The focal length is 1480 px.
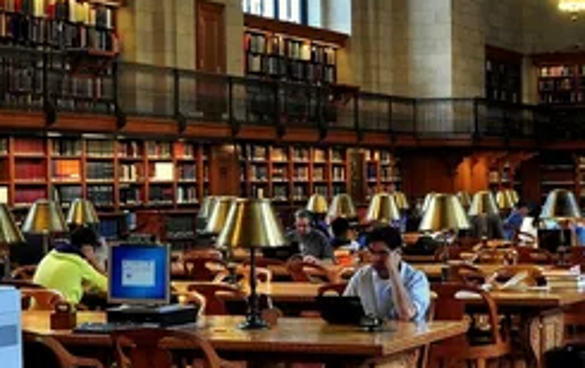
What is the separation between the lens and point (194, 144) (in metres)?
18.8

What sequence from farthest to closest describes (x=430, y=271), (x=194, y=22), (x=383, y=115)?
1. (x=383, y=115)
2. (x=194, y=22)
3. (x=430, y=271)

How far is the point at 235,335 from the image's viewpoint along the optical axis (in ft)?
20.6

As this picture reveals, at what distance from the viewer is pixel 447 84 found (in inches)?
991

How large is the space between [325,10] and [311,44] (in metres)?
1.05

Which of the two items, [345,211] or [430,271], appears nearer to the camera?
[430,271]

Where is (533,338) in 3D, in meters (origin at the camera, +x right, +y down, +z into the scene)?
(1.35, 0.86, 8.41)

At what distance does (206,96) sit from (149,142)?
4.26ft

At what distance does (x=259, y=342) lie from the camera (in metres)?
6.11

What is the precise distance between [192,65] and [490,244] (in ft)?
23.6

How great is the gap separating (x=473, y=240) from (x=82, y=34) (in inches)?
218

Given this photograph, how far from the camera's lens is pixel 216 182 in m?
19.1

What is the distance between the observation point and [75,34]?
17669 mm

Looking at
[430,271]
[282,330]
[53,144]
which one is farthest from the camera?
[53,144]

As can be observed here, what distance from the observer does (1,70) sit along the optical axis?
1496 centimetres

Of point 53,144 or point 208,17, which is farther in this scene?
point 208,17

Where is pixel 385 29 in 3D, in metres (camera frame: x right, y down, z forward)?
(1.58, -2.63, 25.36)

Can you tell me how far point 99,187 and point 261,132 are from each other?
3525 mm

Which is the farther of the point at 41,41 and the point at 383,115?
the point at 383,115

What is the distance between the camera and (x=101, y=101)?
16.5 m

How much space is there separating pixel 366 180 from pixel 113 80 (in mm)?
7732

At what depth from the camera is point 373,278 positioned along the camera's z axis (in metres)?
6.95

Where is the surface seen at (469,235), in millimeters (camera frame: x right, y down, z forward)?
(1988, 577, 16886)
